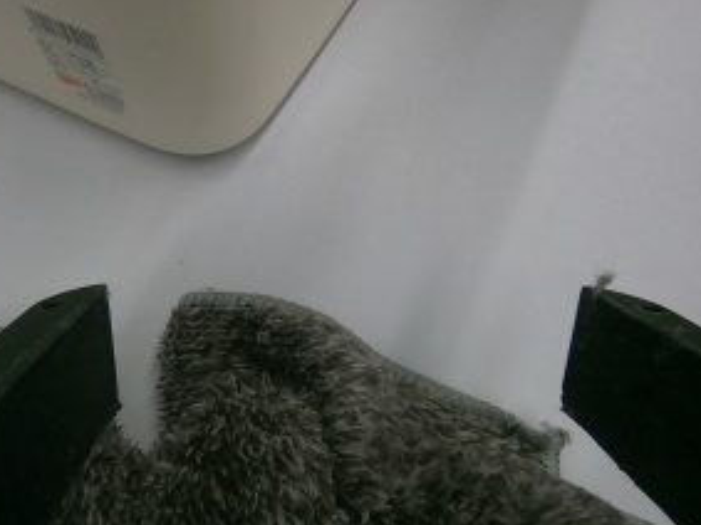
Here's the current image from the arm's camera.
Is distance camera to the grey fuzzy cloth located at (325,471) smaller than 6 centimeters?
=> no
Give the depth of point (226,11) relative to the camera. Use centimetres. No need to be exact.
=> 14 centimeters
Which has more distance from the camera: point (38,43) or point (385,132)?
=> point (385,132)
